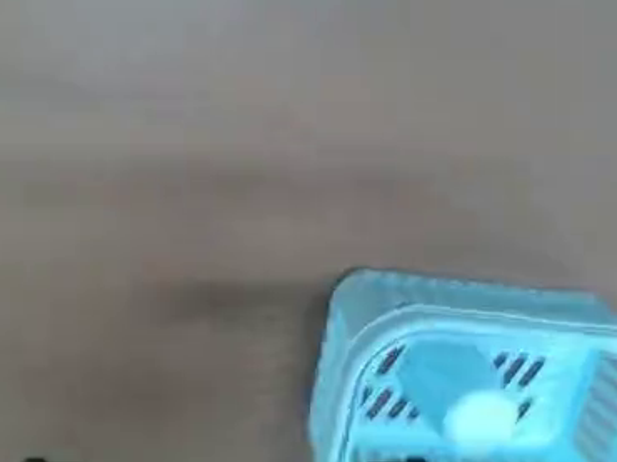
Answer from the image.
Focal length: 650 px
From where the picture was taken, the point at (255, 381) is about 0.524m away.
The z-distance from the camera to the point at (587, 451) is 0.548m.
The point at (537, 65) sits 0.490m from the camera.
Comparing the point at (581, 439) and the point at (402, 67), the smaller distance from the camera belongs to the point at (402, 67).
